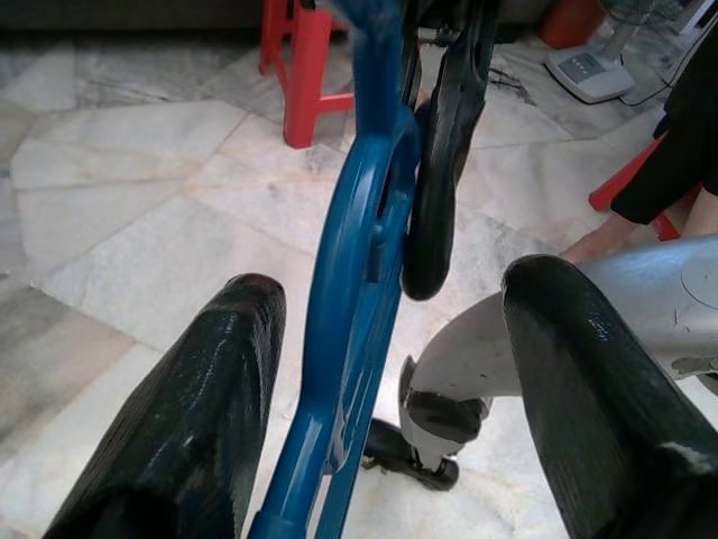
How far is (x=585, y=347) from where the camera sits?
0.069 meters

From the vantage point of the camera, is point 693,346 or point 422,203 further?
point 693,346

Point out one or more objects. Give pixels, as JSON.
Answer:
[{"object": "blue hanger", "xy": [365, 271]}]

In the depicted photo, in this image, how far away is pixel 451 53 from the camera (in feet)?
0.499

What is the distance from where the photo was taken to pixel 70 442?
2.394 feet

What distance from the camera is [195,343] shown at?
0.227ft

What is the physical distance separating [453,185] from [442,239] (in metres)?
0.018

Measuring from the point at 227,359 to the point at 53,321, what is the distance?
0.931 m

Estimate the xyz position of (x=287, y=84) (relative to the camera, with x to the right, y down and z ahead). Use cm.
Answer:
(-17.1, -42.8, 106.8)

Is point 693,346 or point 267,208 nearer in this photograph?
point 693,346

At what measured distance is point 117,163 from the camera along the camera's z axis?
101.4cm

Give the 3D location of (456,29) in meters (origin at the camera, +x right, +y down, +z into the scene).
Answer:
(0.032, -0.080, 0.153)

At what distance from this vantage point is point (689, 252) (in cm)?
25.5

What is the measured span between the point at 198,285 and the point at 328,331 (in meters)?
0.867

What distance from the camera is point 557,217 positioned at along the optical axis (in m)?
1.151

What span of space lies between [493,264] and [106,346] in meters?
0.801

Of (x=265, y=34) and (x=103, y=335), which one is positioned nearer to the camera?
(x=103, y=335)

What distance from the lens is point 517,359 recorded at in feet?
0.307
